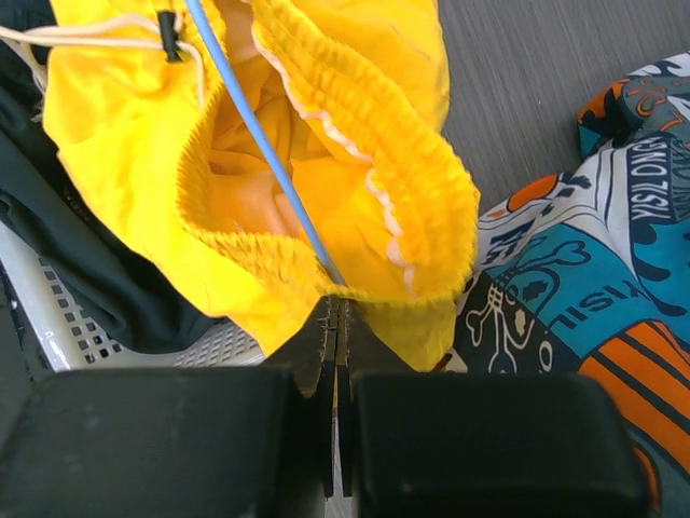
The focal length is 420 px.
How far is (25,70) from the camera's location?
0.28 meters

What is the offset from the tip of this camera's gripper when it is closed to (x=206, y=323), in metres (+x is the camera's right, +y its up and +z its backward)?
(-0.111, -0.035, -0.193)

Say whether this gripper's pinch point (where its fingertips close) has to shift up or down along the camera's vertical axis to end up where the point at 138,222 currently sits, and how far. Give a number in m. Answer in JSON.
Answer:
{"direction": "up", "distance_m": 0.036}

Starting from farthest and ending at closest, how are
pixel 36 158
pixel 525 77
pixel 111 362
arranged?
1. pixel 525 77
2. pixel 111 362
3. pixel 36 158

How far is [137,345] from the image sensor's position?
32.0 centimetres

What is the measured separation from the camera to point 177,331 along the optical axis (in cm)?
34.4

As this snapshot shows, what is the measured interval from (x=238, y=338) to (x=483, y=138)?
0.30 meters

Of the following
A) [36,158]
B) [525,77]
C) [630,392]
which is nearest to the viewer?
[630,392]

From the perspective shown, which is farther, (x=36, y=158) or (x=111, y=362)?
(x=111, y=362)

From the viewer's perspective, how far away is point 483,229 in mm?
373

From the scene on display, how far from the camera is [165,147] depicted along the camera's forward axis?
0.21 meters

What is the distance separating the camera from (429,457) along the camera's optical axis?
30 millimetres

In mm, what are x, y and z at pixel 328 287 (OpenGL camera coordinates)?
(-6, -9, -134)

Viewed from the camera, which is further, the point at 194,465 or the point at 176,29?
the point at 176,29

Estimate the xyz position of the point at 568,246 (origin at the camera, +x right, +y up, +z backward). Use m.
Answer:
(0.112, 0.006, -0.211)

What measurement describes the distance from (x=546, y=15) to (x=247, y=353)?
44.3cm

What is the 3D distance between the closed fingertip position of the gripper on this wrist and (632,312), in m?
0.11

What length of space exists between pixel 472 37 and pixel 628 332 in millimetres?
372

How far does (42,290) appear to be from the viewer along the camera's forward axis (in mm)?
274

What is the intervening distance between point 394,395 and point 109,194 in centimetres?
22.2

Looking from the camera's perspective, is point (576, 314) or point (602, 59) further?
point (602, 59)

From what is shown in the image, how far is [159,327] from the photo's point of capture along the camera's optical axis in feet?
1.09

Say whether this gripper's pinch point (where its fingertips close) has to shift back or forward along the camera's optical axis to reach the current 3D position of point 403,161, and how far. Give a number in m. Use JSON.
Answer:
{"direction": "forward", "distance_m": 0.023}

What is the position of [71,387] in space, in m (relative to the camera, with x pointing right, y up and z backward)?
(-0.022, -0.010, -0.034)

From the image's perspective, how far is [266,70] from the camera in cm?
20.1

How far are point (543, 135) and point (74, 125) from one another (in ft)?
1.33
